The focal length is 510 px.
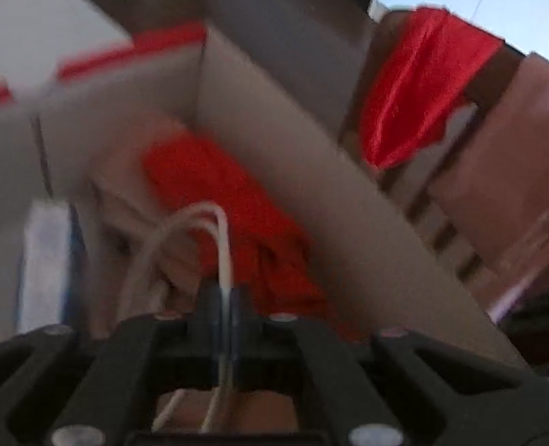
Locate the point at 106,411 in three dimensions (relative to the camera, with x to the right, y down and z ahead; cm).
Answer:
(-2.3, 2.8, 6.6)

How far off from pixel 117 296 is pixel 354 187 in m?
0.134

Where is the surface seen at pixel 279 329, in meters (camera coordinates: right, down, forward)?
(0.001, 0.022, 0.104)

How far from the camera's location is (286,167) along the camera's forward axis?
0.242 metres

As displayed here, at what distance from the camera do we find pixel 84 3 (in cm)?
41.6

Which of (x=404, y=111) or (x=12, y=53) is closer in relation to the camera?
(x=12, y=53)

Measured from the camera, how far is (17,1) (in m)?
0.403

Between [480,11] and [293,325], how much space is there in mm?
1748

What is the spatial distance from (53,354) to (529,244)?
0.507 metres

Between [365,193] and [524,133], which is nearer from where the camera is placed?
[365,193]

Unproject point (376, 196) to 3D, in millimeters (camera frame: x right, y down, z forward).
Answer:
(42, -10, 203)

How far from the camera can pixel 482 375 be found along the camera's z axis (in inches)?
3.19

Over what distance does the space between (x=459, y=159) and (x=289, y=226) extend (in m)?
0.356

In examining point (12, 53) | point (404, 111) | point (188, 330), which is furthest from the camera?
point (404, 111)

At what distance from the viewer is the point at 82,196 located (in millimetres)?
289

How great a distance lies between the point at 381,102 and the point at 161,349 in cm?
47.4

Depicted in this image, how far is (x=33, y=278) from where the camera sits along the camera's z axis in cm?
20.6

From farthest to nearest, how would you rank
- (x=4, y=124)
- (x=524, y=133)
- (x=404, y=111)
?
(x=404, y=111)
(x=524, y=133)
(x=4, y=124)

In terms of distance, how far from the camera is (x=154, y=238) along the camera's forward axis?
0.245 meters

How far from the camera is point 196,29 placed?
0.251 metres

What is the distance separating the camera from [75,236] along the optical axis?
229 millimetres
